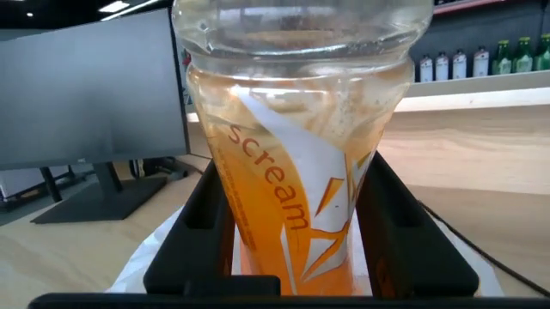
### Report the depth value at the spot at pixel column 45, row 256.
0.464 metres

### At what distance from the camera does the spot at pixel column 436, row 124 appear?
0.426 metres

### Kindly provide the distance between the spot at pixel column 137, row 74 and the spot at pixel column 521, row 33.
1.967 metres

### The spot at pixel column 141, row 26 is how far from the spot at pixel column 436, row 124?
0.532 metres

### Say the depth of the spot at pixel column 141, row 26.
0.510 metres

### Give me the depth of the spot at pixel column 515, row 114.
0.374 metres

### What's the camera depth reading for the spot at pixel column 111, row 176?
0.636 metres

